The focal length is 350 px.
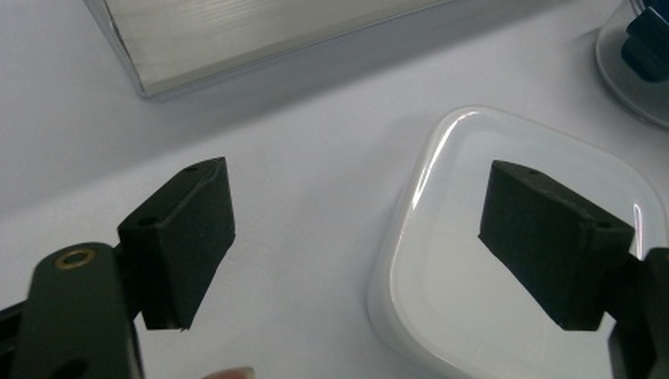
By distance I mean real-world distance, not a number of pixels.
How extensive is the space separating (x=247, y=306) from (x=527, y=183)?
14.8 cm

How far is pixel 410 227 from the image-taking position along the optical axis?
213 millimetres

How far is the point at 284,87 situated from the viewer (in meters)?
0.248

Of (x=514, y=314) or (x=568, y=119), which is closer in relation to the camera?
(x=514, y=314)

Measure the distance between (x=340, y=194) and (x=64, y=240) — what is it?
0.154 metres

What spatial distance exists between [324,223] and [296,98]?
9.4cm

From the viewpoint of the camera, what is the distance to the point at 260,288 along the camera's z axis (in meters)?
0.187

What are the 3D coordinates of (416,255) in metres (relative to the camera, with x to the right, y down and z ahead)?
(0.049, 0.039, 0.205)

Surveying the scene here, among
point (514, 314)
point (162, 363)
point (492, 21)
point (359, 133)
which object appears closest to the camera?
point (162, 363)

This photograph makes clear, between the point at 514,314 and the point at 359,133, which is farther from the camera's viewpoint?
the point at 359,133

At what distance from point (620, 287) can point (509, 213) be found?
30 millimetres

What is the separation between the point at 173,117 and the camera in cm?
22.7

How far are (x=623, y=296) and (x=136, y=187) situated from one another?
221mm

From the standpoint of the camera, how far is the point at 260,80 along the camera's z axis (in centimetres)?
24.8

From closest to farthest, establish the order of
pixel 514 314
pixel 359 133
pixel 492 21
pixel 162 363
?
pixel 162 363, pixel 514 314, pixel 359 133, pixel 492 21

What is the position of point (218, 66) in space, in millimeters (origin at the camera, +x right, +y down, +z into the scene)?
(-79, -84, 234)

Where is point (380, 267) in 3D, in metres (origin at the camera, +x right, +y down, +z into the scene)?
(0.026, 0.045, 0.198)

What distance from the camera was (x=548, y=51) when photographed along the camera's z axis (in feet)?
0.972

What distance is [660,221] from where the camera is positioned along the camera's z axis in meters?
0.234

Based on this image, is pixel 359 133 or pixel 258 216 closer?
pixel 258 216

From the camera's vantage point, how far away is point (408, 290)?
0.195 metres

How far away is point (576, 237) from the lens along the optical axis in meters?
0.075

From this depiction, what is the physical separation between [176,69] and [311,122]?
0.094 meters
